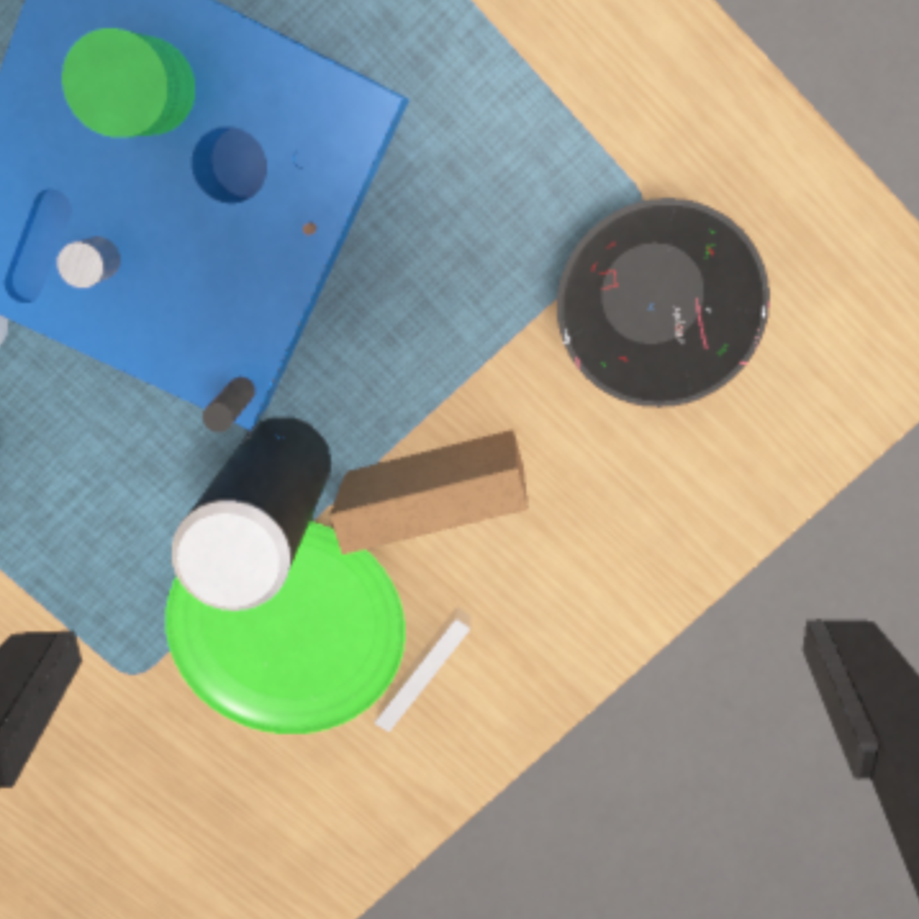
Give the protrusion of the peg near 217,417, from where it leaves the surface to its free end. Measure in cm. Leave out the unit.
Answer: 4.8
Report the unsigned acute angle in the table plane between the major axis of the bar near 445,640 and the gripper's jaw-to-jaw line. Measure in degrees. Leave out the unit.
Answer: 53
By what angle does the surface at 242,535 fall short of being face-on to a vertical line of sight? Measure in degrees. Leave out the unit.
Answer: 0
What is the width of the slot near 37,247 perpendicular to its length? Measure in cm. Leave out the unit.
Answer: 1.9
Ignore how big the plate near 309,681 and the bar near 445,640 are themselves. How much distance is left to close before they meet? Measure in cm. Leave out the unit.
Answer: 0.6
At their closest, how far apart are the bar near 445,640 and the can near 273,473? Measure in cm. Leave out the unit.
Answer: 10.9
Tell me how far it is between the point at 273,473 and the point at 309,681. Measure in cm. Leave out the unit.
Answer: 18.8
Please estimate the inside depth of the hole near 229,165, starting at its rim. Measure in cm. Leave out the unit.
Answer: 3.8
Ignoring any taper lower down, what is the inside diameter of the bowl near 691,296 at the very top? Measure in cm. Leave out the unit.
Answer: 10.3
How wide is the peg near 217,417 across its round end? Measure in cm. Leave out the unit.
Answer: 1.4
